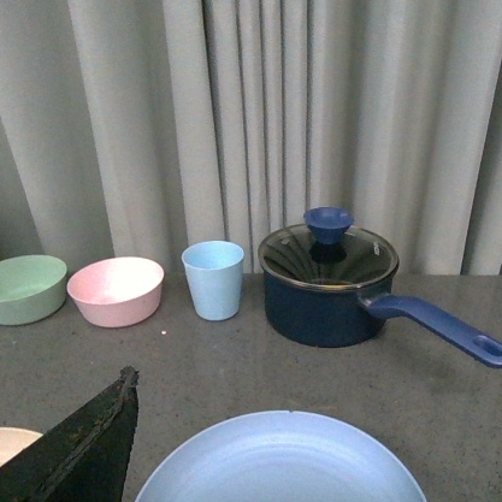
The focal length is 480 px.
I want to touch the light blue plate seen at (x=279, y=496). How should I move, in my own frame? Give it in millimeters. Answer: Left 18 mm, down 276 mm, forward 175 mm.
